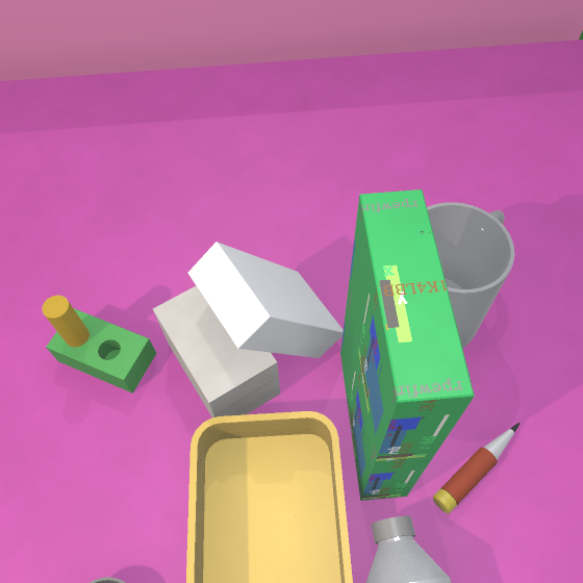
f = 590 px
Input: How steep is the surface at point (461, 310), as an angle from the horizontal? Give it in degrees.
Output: about 90 degrees
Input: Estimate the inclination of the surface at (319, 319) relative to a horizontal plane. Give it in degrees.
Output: about 55 degrees
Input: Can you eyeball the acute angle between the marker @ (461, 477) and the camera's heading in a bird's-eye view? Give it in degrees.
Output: about 50 degrees
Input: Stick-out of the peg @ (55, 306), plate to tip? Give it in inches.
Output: about 2.1 in
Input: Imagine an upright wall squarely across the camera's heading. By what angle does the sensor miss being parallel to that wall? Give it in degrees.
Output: about 59 degrees
